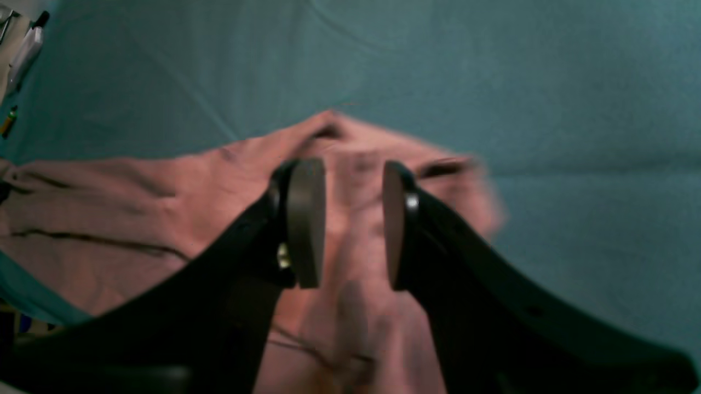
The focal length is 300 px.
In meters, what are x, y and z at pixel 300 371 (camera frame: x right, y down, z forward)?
(-0.032, 0.109, 0.186)

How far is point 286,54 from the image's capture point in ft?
0.778

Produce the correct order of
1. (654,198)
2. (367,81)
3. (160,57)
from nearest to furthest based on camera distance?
1. (654,198)
2. (367,81)
3. (160,57)

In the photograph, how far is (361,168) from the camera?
0.185 m

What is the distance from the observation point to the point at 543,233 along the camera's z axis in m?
0.153

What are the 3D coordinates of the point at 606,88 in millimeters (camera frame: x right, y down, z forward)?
(132, -56, 154)

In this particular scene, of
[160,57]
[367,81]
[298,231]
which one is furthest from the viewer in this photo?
[160,57]

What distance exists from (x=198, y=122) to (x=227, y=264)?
9.26 inches

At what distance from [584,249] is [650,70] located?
0.316ft

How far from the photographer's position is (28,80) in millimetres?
464

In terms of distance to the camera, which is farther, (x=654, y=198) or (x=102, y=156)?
(x=102, y=156)

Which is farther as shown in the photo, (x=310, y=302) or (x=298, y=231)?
(x=310, y=302)

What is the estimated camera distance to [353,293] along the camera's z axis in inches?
7.03

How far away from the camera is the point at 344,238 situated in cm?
17.9

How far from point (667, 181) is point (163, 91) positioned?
1.239 feet

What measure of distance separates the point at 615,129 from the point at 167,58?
367 mm

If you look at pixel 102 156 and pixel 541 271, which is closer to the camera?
pixel 541 271

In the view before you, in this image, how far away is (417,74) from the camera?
19.3cm

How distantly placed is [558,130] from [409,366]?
15.0 centimetres

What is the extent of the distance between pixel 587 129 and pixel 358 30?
6.18 inches

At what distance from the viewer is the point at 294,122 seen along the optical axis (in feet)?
0.728

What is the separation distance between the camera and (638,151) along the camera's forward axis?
0.474ft

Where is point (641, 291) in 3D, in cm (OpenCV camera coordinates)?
(13.3, 4.3, 13.6)
